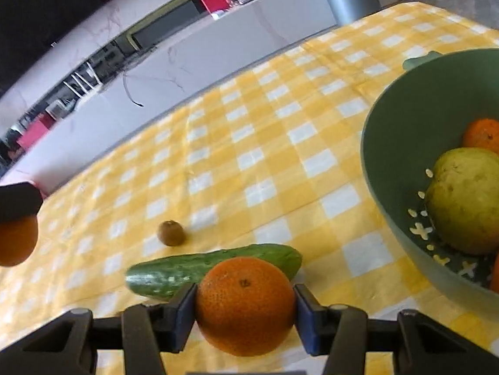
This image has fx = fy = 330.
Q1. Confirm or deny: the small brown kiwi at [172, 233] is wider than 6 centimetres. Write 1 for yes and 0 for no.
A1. 0

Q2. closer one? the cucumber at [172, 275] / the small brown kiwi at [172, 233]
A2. The cucumber.

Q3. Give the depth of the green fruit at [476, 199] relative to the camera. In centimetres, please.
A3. 14.3 centimetres.

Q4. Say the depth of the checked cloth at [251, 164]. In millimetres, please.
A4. 343 millimetres.

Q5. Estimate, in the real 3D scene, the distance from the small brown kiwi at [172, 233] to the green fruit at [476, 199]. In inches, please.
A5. 10.0 inches.

